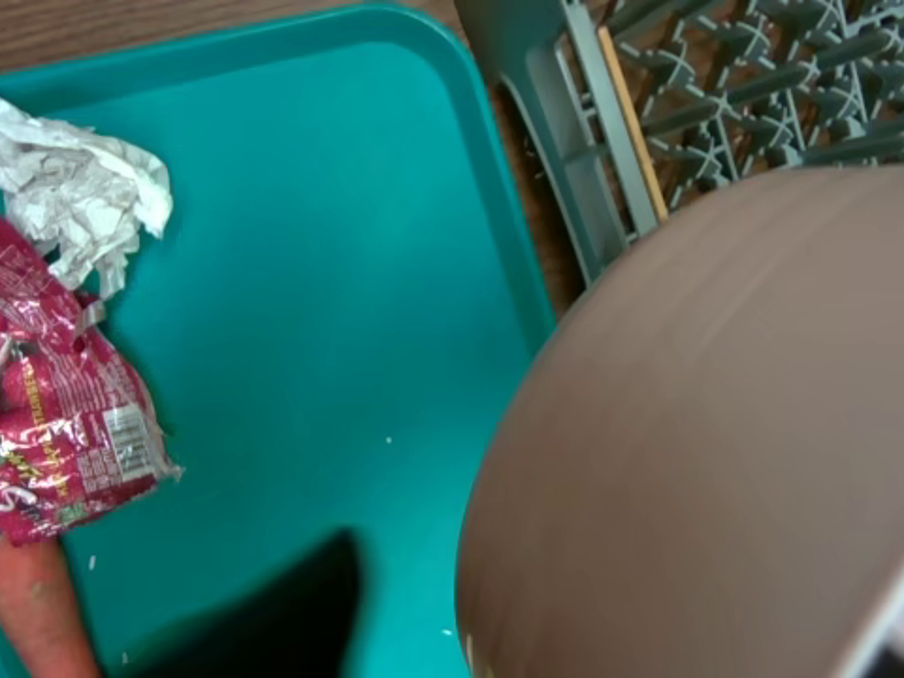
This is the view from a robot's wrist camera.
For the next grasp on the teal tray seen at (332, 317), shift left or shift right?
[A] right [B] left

[B]

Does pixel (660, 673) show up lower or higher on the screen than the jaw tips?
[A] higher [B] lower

[B]

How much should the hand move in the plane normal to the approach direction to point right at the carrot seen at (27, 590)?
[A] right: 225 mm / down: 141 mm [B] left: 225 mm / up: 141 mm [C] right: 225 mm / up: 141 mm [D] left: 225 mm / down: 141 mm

[D]

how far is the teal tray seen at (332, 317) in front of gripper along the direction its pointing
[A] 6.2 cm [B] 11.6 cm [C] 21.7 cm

[C]

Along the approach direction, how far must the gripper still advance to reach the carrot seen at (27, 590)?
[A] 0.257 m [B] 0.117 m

[B]

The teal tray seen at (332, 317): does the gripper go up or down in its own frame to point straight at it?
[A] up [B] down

[B]

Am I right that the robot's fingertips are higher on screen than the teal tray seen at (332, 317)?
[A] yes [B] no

[B]

